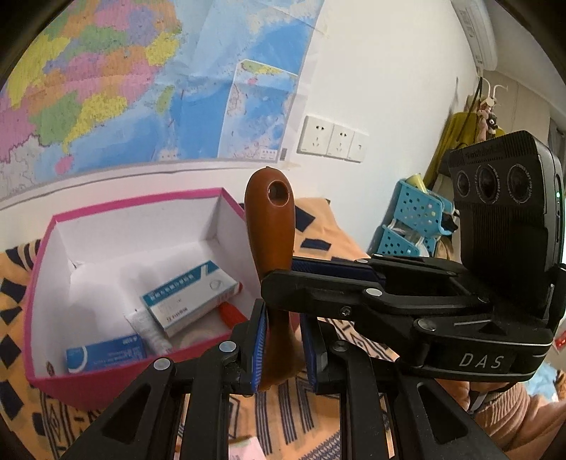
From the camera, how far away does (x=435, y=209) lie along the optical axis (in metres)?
0.694

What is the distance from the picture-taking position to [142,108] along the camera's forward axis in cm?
21.9

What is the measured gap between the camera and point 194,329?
0.242 meters

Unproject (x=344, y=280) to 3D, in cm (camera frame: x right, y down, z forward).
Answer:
(2.7, 1.4, 9.2)

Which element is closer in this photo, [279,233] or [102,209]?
[279,233]

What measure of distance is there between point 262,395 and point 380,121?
0.705 metres

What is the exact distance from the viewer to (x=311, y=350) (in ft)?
0.252

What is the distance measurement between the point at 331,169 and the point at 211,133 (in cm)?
33.1

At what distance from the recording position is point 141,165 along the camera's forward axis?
10.71 inches

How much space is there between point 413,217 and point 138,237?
0.923 metres

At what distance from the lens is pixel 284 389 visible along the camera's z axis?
219 mm

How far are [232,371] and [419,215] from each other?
916 mm

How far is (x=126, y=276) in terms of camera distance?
0.270 m

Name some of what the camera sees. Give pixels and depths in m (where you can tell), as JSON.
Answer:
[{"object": "blue carton", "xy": [106, 357]}, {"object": "white-and-teal medicine carton", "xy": [188, 301], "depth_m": 0.245}, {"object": "open pink box", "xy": [50, 386]}, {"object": "brown wooden handle", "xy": [271, 226], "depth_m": 0.091}]

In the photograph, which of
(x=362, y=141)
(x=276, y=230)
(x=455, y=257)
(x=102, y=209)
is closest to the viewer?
(x=276, y=230)

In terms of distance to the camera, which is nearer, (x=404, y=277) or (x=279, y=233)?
(x=279, y=233)

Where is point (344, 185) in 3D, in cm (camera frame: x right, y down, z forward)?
(17.7, -18.7, 60.4)

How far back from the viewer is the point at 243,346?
0.081 metres
